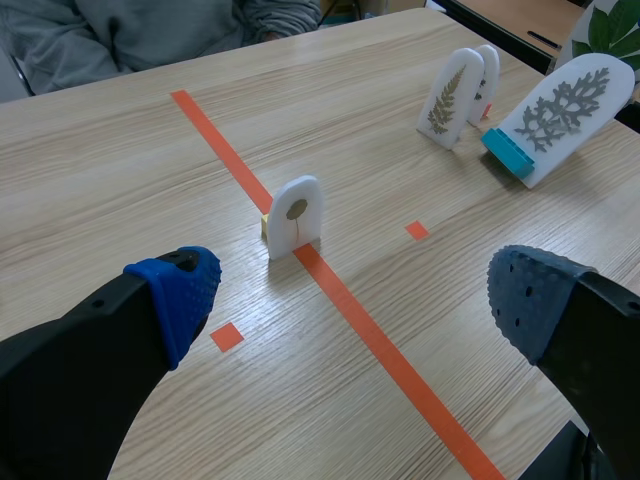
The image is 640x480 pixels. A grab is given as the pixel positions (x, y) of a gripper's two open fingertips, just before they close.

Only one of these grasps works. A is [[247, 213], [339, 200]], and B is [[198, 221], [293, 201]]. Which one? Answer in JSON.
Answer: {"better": "A", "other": "finger_hits_object"}

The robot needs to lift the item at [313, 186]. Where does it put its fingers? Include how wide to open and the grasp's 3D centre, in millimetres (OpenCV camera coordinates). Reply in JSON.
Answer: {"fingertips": [[261, 226], [326, 193]], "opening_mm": 68, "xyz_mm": [-24, -34, 335]}

